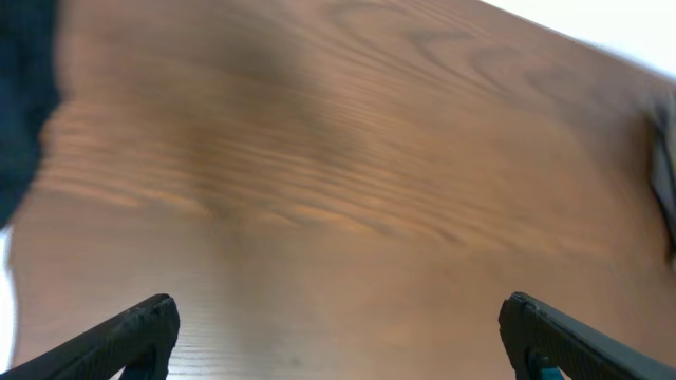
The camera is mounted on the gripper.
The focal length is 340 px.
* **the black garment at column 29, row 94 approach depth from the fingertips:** 21.2 centimetres
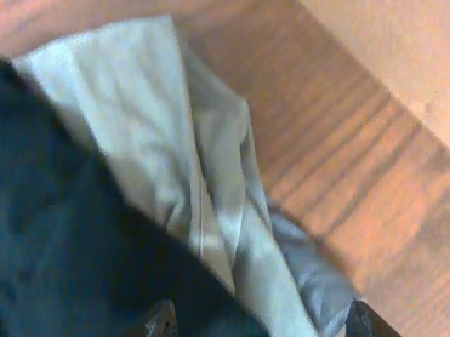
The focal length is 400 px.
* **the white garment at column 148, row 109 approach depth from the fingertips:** 14.1 centimetres
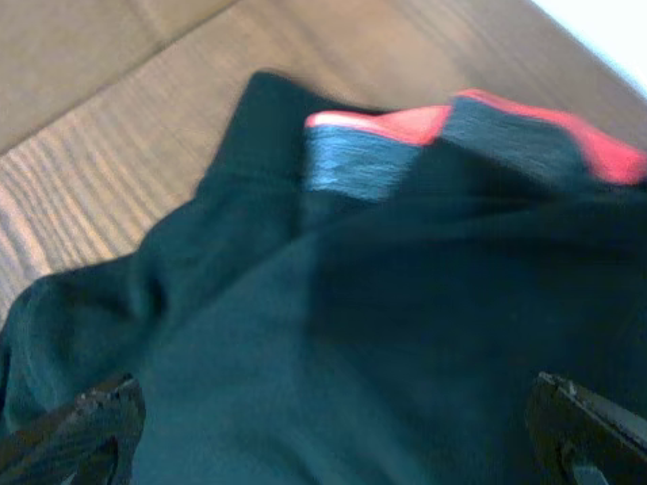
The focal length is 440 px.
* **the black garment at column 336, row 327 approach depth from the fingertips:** 9.8 centimetres
